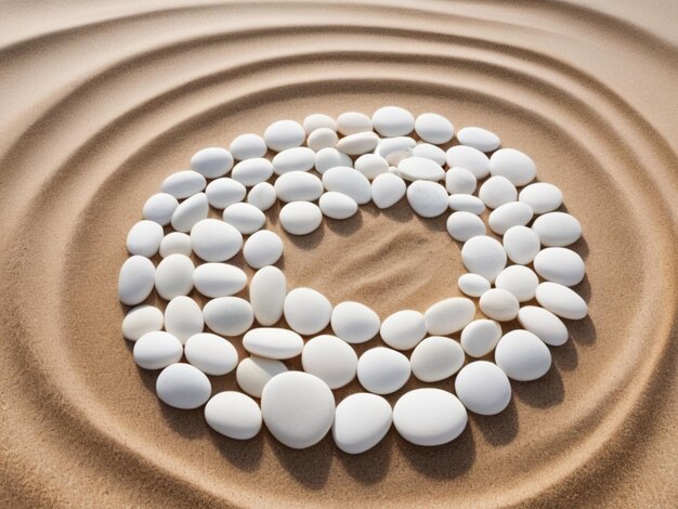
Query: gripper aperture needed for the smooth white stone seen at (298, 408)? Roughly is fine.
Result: 0.04 m
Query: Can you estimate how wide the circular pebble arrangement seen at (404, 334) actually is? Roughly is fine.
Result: 0.30 m
